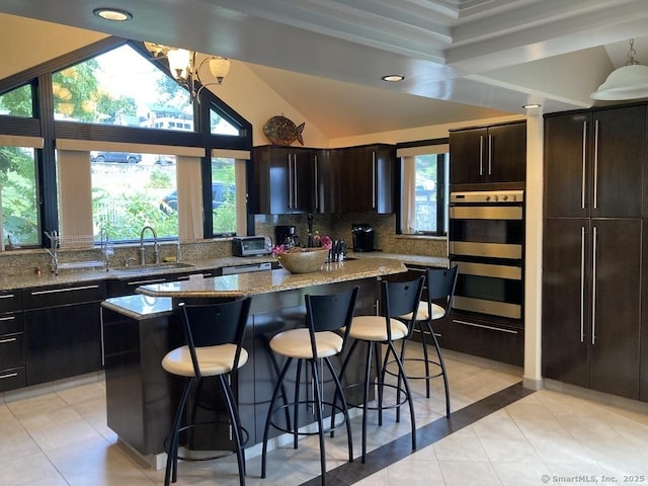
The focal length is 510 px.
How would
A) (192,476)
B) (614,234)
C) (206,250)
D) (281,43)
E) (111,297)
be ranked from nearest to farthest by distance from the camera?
(281,43) < (192,476) < (614,234) < (111,297) < (206,250)

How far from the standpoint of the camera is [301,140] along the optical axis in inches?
250

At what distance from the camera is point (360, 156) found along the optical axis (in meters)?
5.95

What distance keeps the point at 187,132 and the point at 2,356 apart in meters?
2.82

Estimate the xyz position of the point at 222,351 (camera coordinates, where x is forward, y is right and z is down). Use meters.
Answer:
(2.79, -0.56, 0.60)

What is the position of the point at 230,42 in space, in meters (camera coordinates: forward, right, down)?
(2.27, -0.42, -0.90)

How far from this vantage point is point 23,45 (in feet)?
14.8

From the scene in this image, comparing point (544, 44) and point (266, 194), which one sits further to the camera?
point (266, 194)

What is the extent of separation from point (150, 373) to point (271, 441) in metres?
0.91

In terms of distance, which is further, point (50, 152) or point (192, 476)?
point (50, 152)

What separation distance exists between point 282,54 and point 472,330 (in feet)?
10.9

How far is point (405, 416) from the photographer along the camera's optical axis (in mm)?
3744

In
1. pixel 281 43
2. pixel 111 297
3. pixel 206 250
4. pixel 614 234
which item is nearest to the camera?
pixel 281 43

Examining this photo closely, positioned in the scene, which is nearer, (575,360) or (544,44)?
(544,44)

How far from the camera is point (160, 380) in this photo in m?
3.01

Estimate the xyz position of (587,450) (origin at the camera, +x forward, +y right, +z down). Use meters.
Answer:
(3.22, 1.67, 1.31)

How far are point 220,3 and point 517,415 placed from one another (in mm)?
3381

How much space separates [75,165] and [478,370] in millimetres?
4282

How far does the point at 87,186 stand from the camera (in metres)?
4.95

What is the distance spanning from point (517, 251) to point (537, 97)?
141cm

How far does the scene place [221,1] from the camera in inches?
72.0

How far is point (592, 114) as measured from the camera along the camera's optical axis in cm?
388

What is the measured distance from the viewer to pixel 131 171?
17.3 feet
